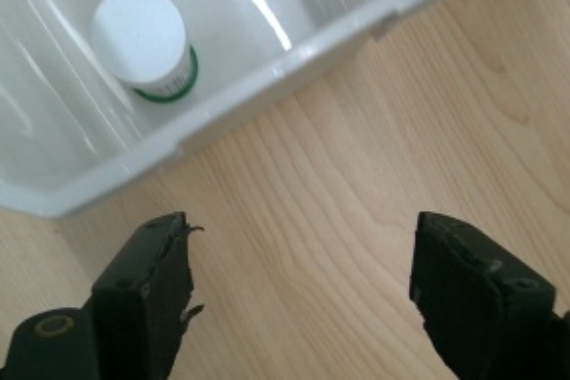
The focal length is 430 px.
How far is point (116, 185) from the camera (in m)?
0.12
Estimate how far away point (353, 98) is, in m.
0.24
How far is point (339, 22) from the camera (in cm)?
11.9
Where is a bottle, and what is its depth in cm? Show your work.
Location: (145, 38)
Endpoints: (101, 60), (184, 32)
Size in pixels = sqrt((184 - 101)^2 + (60 - 32)^2) = 88 px
Actual size: about 3.5 cm
Depth = focal length * actual size / size in pixels = 430 * 3.5 / 88 = 17.1 cm
